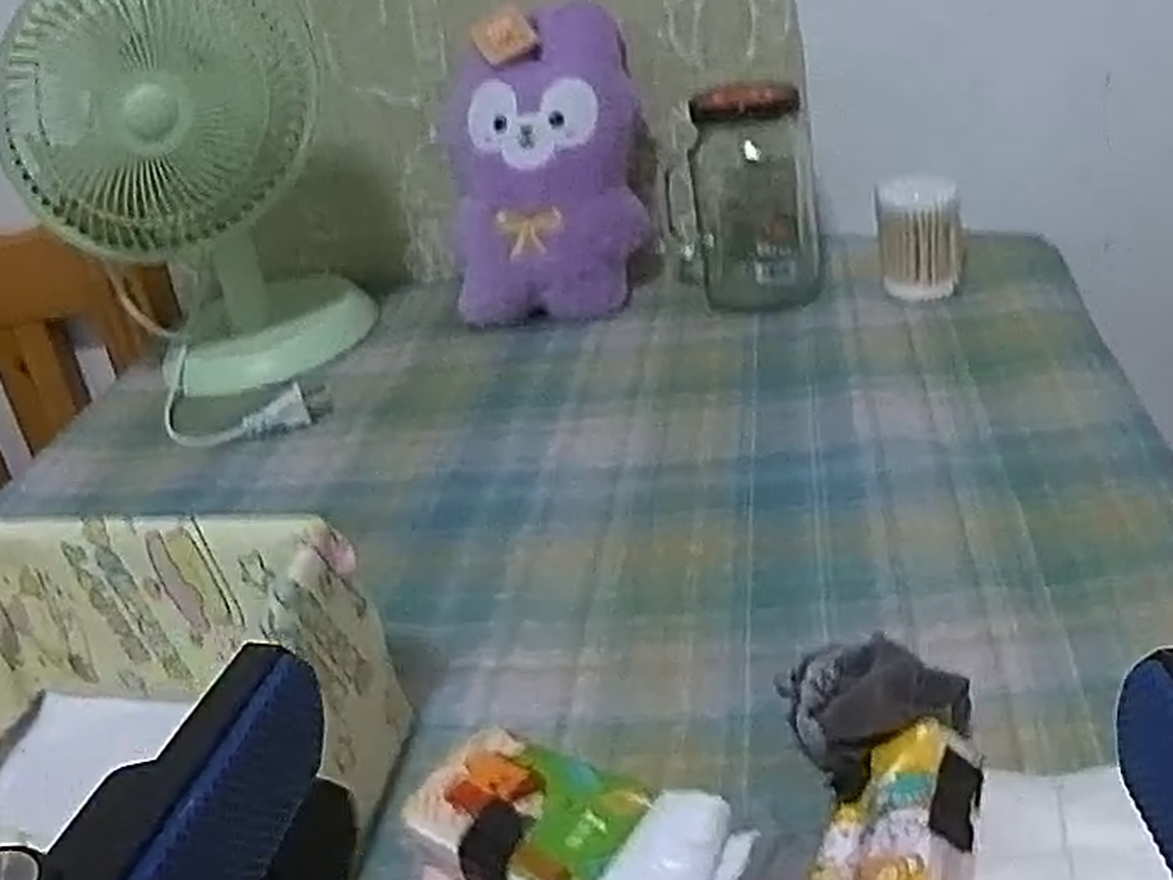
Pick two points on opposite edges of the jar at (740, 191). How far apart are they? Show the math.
Actual span ≈ 14.9 cm
Edges: (725, 84), (758, 311)
Apparent span = √((758 − 725)² + (311 − 84)²) = 229 px
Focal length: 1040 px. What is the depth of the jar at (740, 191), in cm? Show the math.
Depth = focal length × actual span ÷ apparent span = 1040 × 14.9 ÷ 229 = 67.7 cm
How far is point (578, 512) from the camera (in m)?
0.50
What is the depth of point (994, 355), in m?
0.60
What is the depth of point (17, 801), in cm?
32.4
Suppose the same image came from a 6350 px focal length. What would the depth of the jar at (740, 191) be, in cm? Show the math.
Depth = focal length × actual span ÷ apparent span = 6350 × 14.9 ÷ 229 = 413.2 cm
